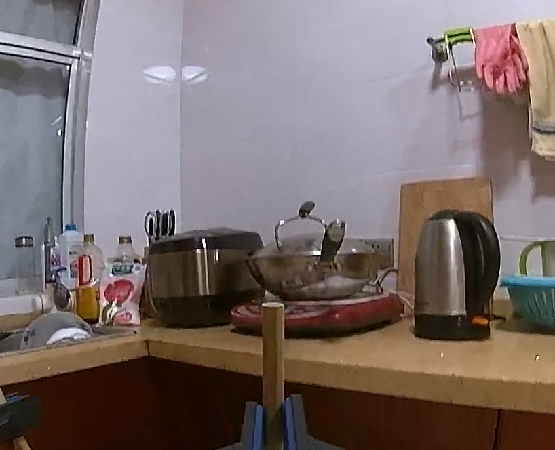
depth separation the thin wooden stick seen at 273,356 to the spot at pixel 34,19: 1.34 meters
the spot at pixel 247,89 depth: 1.51 meters
spatial distance the spot at pixel 533,443 to the thin wooden stick seen at 273,356: 0.48 meters
camera depth of the spot at pixel 26,188: 1.38 meters
distant one of the spot at pixel 533,443, the spot at pixel 137,71: the spot at pixel 137,71
closer one (the spot at pixel 106,205, the spot at pixel 498,320): the spot at pixel 498,320
3D distance between the spot at pixel 34,19 and the spot at pixel 106,205: 0.97 meters
